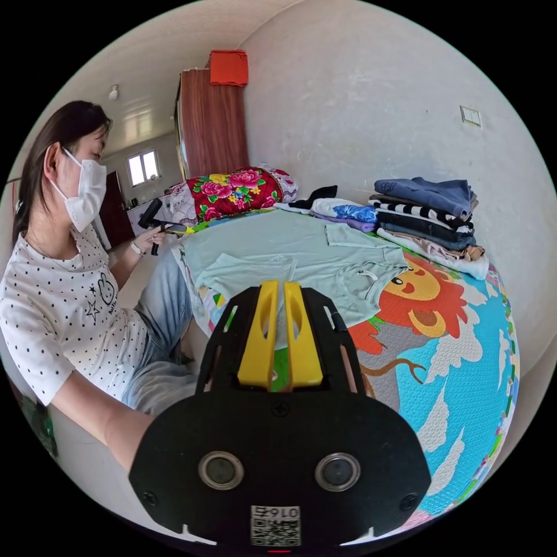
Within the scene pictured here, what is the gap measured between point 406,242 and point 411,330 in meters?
0.54

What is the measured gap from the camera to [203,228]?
3.464 feet

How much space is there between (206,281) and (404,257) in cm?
74.0

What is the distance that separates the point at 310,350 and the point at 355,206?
910 mm

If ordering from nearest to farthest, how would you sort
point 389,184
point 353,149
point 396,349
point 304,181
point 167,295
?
point 396,349 → point 389,184 → point 167,295 → point 353,149 → point 304,181

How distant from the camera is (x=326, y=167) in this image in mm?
1214

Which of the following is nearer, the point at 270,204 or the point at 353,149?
the point at 353,149

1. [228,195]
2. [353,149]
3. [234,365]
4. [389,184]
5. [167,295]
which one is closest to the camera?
[234,365]

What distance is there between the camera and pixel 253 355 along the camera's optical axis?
2.65 inches

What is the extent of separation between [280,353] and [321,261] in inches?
13.44

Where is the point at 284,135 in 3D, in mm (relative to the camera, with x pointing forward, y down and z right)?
(1358, -1591, 51)

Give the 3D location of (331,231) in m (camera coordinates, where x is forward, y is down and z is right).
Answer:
(0.761, -0.248, 0.252)

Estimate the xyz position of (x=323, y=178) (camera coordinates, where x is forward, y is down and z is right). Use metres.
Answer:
(1.295, -0.941, 0.399)

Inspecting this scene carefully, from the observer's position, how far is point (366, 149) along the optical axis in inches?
34.20

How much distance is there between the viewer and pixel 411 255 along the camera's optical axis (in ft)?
1.81

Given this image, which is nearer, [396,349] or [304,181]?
[396,349]

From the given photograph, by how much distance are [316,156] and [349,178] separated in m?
0.41

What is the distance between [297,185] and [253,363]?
1850 millimetres

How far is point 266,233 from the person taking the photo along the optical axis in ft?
2.68

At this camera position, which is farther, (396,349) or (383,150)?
(383,150)

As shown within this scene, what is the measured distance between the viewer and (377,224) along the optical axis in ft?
2.53

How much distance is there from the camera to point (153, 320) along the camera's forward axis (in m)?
0.65

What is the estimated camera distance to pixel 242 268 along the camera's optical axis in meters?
0.53
